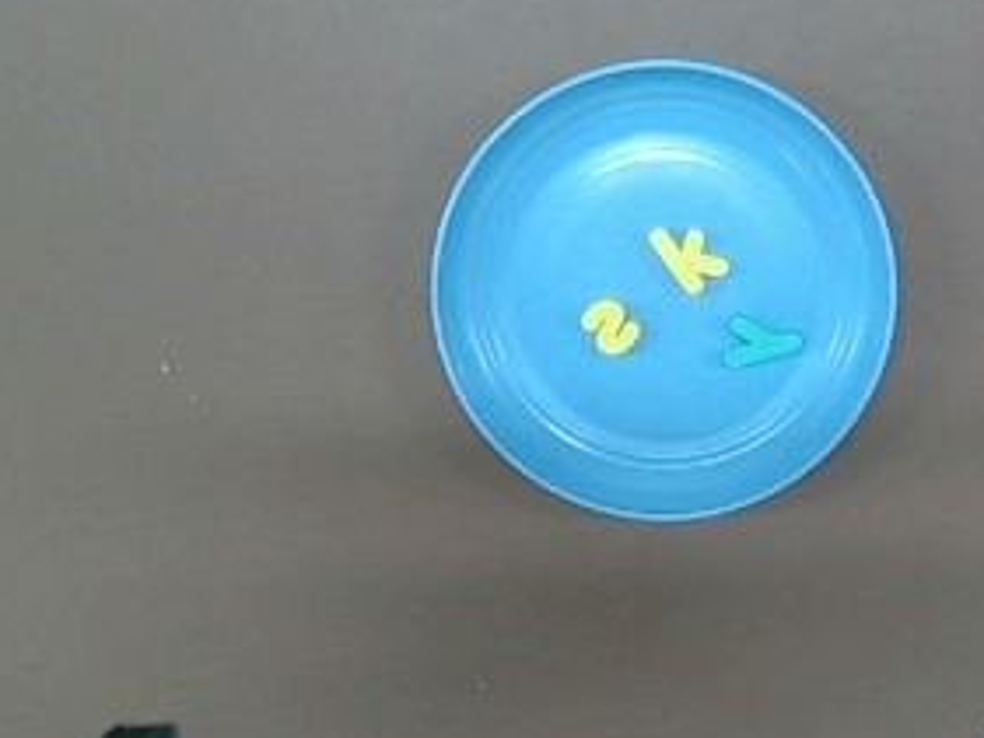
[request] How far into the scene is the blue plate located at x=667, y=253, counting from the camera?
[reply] It's 59.2 cm away.
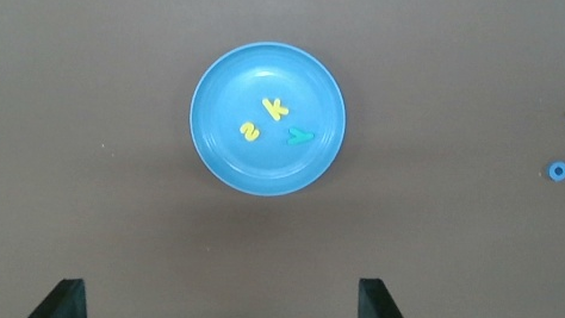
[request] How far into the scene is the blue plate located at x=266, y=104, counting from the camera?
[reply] It's 60.2 cm away.
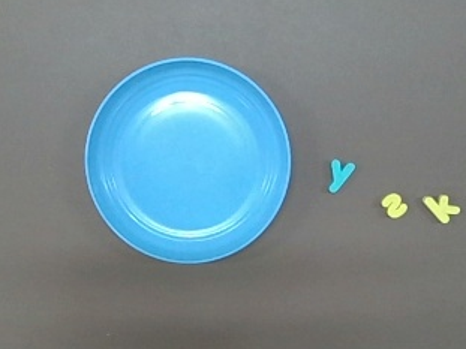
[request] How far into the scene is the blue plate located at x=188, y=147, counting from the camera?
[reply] It's 57.1 cm away.
